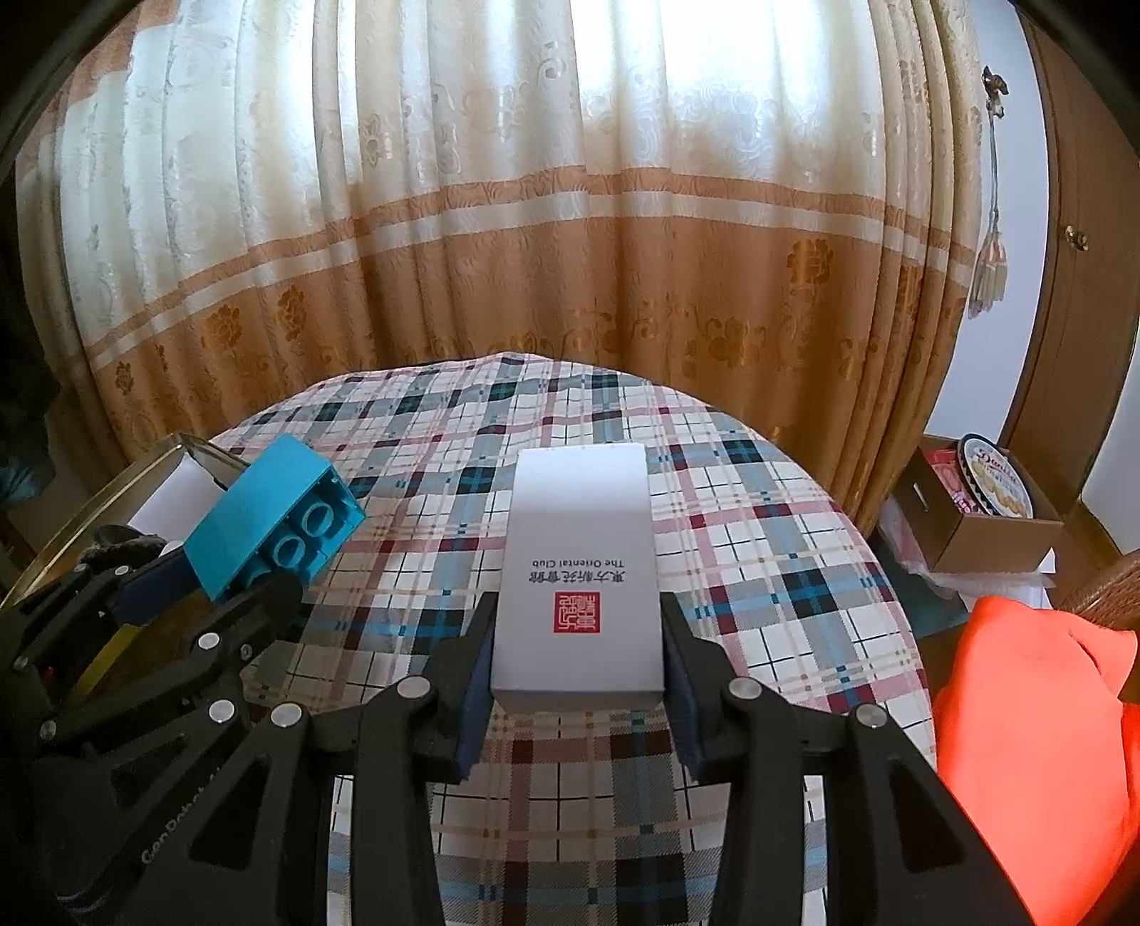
the white box seen at (579, 609) width estimate = 3.9 cm
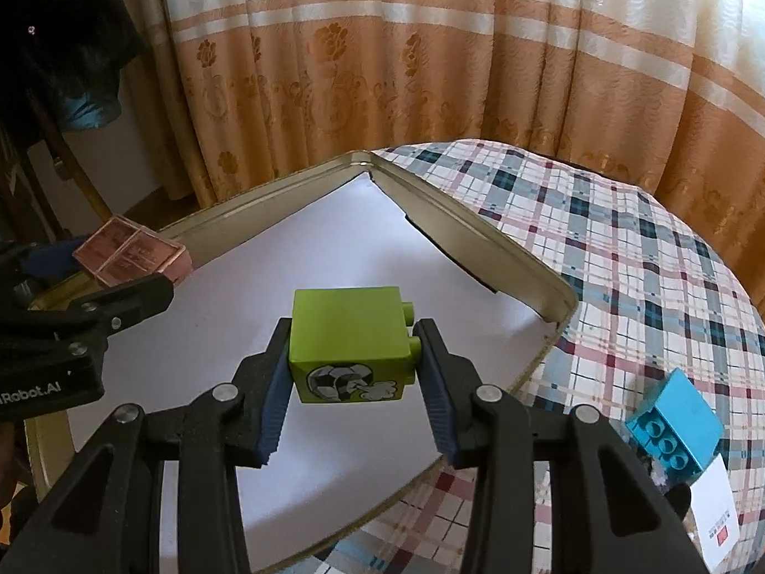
the green toy brick seen at (351, 346) width estimate = 4.1 cm
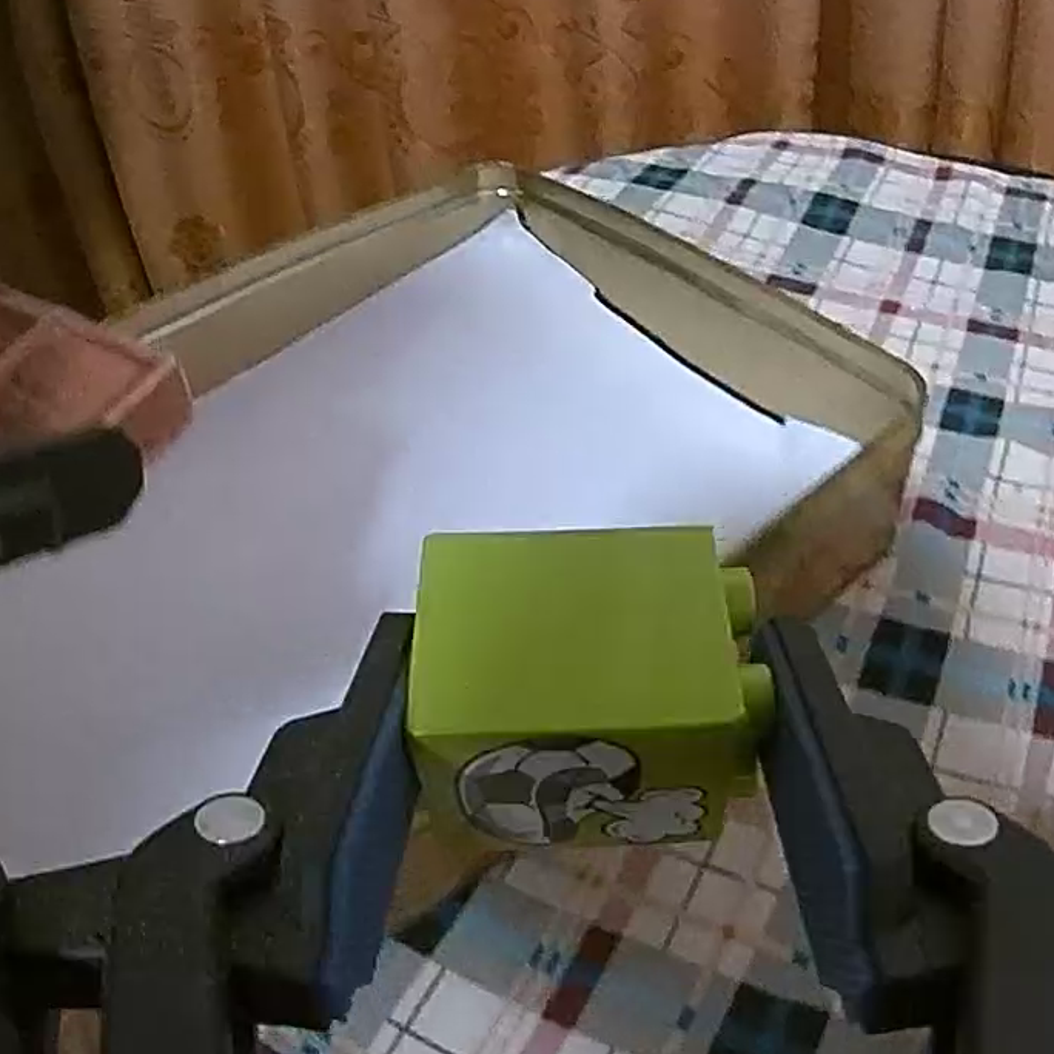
the lime green toy block seen at (580, 692) width estimate = 4.1 cm
